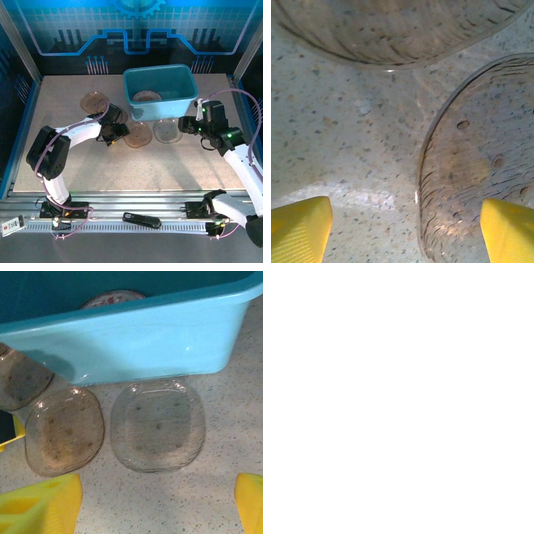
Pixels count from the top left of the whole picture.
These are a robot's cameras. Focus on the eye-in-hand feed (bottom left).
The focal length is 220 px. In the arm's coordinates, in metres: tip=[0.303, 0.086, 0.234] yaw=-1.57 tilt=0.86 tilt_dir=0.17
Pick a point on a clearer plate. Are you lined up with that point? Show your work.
Clearer plate: pixel (159, 425)
Going straight down, the gripper lands at: (189, 488)
Gap right in the image: about -0.041 m
Gap up in the image: about 0.093 m
Image right, in the arm's axes = (cos(yaw), sin(yaw)) = (cos(-1.57), sin(-1.57)) = (0.001, -1.000)
Image up, in the arm's axes = (-sin(yaw), cos(yaw)) = (1.000, 0.001)
Move = gap right * image right + gap up * image up = -0.041 * (0.001, -1.000) + 0.093 * (1.000, 0.001) = (0.093, 0.041) m
Target = tip + move = (0.303, 0.086) + (0.093, 0.041) = (0.396, 0.127) m
Length of the move = sqrt(0.093^2 + 0.041^2) = 0.102 m
Lined up (within 0.02 m)? 0.102 >= 0.02, so no
